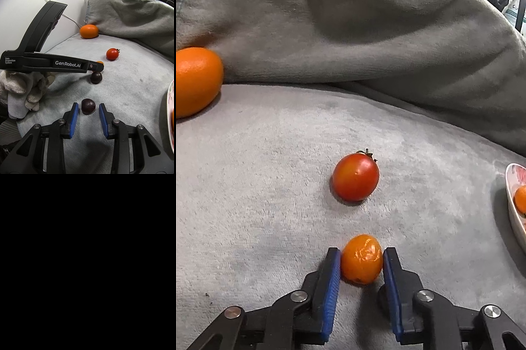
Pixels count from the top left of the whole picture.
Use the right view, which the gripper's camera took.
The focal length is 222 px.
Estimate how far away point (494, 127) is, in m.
0.335
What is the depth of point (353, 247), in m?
0.121
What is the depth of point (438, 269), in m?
0.147
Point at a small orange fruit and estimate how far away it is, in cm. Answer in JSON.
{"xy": [361, 259], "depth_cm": 11.5}
